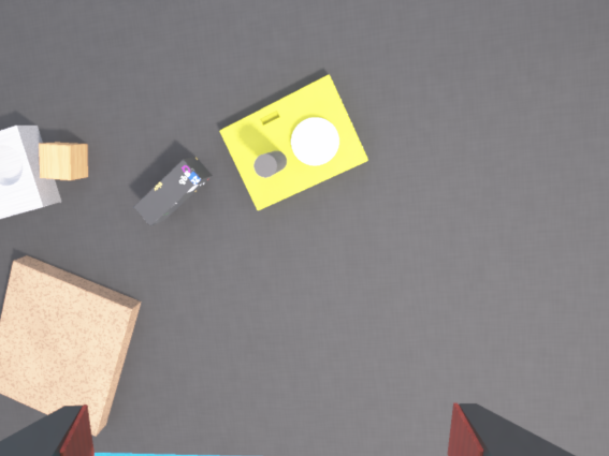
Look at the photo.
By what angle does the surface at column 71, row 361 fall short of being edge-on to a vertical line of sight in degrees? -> 90
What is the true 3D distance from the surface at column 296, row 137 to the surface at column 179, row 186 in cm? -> 11.3
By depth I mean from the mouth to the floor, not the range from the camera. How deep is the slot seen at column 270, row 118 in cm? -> 0.7
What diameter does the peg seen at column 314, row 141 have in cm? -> 4.1
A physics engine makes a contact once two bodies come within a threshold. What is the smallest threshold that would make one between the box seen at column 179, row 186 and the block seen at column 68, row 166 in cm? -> 6.9
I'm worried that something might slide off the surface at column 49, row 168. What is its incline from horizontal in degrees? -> 0
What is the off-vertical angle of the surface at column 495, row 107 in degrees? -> 90
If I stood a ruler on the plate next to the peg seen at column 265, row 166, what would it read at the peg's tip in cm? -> 5.6
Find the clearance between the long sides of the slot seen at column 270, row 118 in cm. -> 0.7
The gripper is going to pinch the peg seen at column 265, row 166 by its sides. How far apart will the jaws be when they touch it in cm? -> 1.9
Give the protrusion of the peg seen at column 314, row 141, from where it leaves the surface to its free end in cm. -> 0.8
